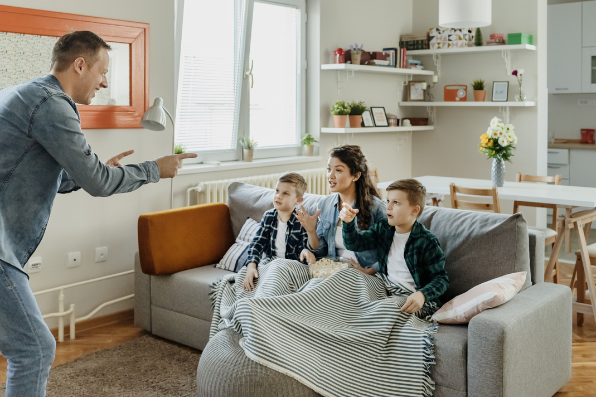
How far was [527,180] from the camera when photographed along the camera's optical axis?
5.01m

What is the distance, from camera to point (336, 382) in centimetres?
244

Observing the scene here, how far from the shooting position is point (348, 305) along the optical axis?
268 cm

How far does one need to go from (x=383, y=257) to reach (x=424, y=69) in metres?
3.92

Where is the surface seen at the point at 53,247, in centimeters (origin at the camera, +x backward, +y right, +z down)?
(-357, -137, 28)

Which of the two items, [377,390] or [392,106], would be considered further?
[392,106]

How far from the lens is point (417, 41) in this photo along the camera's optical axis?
20.4ft

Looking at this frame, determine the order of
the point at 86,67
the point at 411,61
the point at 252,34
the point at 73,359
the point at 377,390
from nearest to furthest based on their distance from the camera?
the point at 86,67, the point at 377,390, the point at 73,359, the point at 252,34, the point at 411,61

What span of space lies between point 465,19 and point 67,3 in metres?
2.62

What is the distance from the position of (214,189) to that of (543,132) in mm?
3206

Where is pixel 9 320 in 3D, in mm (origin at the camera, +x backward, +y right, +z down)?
(-1777, -806, 341)

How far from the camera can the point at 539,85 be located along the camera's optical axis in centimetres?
573

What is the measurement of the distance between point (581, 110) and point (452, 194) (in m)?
3.86

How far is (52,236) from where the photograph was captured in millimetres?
3552

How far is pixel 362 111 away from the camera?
5520 millimetres

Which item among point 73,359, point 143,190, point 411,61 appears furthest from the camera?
point 411,61

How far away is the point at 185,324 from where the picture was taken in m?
3.37

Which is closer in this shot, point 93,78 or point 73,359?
point 93,78

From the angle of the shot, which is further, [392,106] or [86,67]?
[392,106]

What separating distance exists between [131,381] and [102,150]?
1411 millimetres

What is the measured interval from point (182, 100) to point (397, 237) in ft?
7.57

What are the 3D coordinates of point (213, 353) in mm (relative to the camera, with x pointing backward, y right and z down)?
(-2552, -337, 618)

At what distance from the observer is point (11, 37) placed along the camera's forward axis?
3.25 metres
